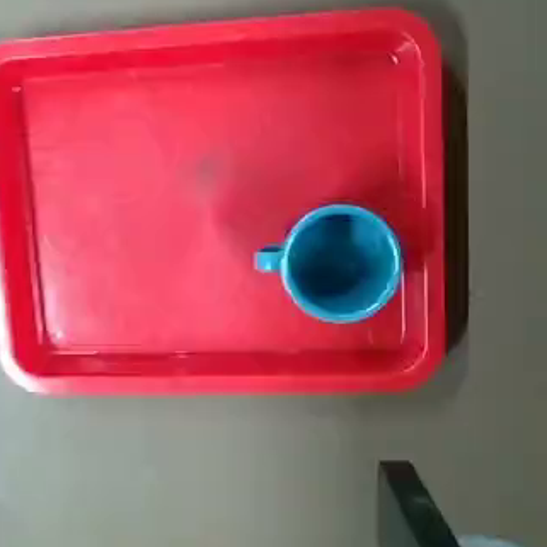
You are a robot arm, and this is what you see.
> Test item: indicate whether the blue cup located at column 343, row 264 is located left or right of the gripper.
right
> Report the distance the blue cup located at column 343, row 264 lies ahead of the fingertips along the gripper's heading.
335 mm
